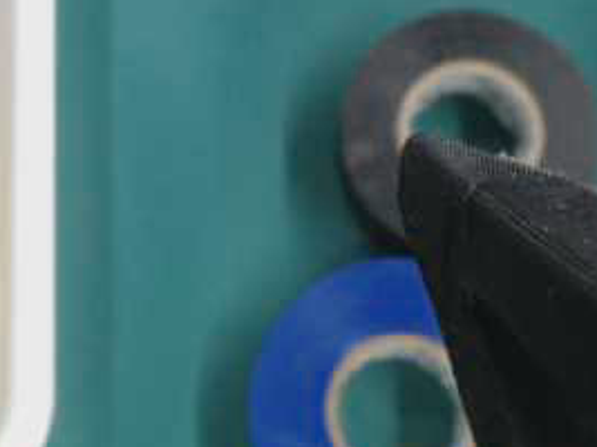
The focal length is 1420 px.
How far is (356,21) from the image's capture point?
0.40 m

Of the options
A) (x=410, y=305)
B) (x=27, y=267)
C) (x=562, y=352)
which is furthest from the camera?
(x=410, y=305)

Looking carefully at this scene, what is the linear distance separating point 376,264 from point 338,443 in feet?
0.15

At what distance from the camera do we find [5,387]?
33.4cm

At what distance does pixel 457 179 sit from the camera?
0.15 metres

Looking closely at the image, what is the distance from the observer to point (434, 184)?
0.505ft

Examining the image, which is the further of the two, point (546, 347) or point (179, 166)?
point (179, 166)

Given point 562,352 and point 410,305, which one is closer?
point 562,352

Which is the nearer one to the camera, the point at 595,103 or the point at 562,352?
the point at 562,352

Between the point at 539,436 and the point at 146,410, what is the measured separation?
24.3 centimetres

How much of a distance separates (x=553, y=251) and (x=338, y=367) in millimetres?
239

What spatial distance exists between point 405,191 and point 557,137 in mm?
218

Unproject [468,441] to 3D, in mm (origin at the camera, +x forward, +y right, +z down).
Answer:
(356, 41, 52)

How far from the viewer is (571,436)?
5.41 inches

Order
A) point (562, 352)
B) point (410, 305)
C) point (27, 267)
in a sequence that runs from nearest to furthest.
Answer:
point (562, 352) < point (27, 267) < point (410, 305)

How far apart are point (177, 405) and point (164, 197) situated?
2.19 inches

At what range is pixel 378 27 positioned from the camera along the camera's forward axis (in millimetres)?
400

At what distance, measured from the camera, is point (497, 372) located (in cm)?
14.2

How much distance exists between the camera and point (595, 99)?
1.306 feet

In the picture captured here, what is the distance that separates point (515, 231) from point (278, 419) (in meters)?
0.23

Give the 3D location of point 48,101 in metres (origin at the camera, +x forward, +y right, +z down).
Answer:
(0.347, -0.062, -0.030)

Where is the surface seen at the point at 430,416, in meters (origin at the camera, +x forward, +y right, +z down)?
(0.374, 0.033, 0.049)

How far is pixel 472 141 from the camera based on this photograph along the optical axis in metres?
0.39
